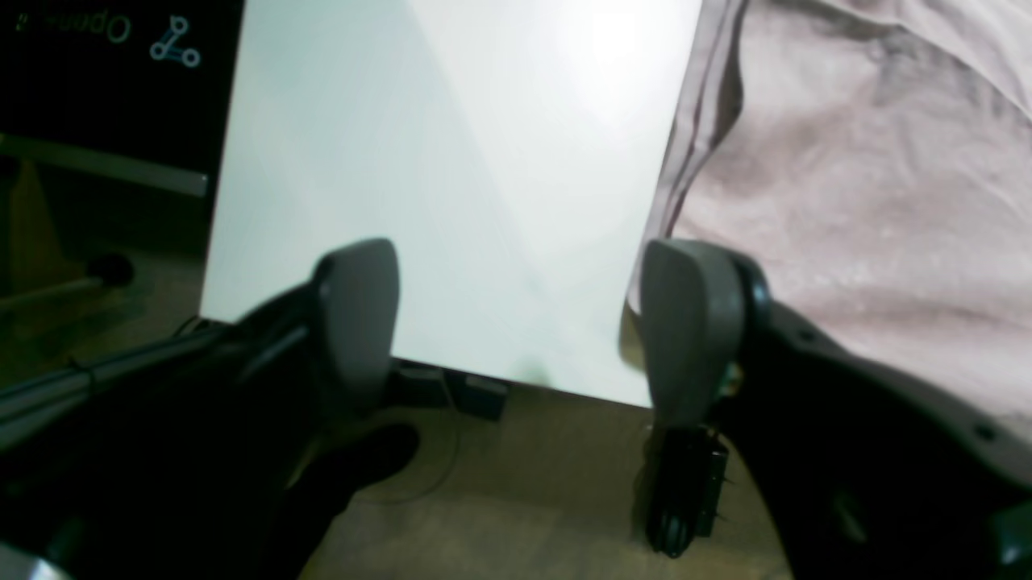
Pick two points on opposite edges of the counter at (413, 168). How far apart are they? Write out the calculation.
Actual size ≈ 18.3 cm
Edge pixels: (224, 143), (651, 200)
Size in the image = √((651 - 224)² + (200 - 143)²) = 431 px
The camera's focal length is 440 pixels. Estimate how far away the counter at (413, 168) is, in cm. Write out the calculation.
Depth = focal length · actual size / size in the image = 440 · 18.3 / 431 = 18.7 cm
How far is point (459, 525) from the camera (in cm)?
98.0
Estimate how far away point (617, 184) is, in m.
0.186
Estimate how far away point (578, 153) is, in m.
0.185
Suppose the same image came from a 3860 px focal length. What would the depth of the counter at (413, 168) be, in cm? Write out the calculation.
Depth = focal length · actual size / size in the image = 3860 · 18.3 / 431 = 163.9 cm
